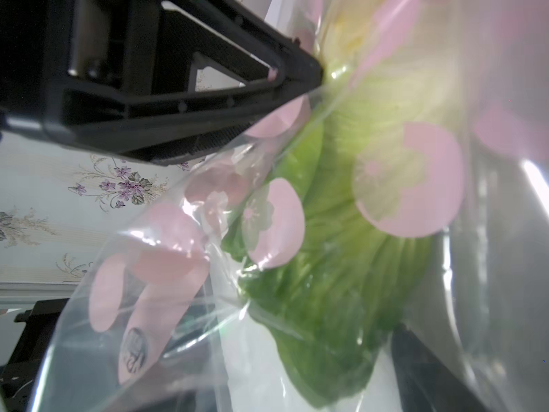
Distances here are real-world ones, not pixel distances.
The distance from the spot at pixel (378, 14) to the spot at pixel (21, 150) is 55.8 cm.
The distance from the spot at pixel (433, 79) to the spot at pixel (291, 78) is 5.6 cm.
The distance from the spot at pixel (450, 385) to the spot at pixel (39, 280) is 71.1 cm.
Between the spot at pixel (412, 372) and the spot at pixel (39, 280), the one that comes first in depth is the spot at pixel (412, 372).
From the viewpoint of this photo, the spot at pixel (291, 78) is 10.2 cm away.
